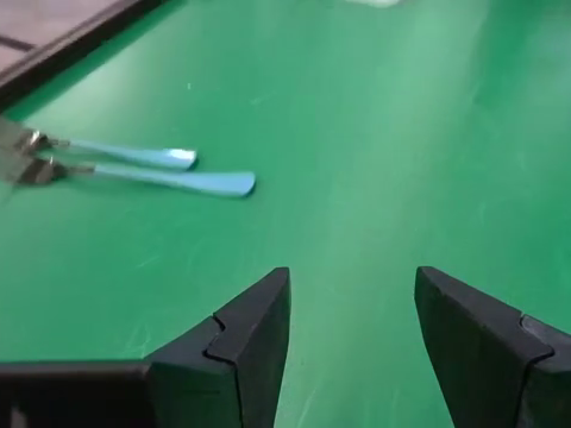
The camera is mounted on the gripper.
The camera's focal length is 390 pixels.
closer to camera (the spot at pixel x=376, y=331 vs the spot at pixel x=261, y=255): the spot at pixel x=376, y=331
depth to the spot at pixel x=129, y=266: 24 cm
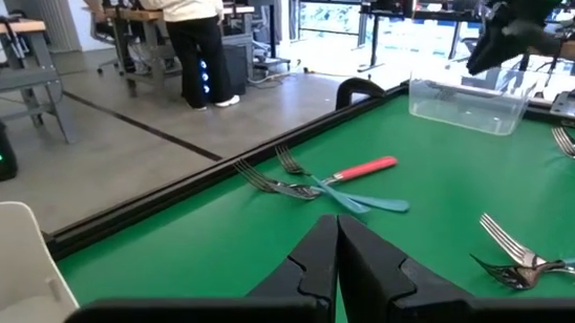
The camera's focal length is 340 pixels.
closer to camera (the spot at pixel x=122, y=264 vs the spot at pixel x=208, y=69): the spot at pixel x=122, y=264
depth to the spot at pixel x=233, y=103: 360 cm
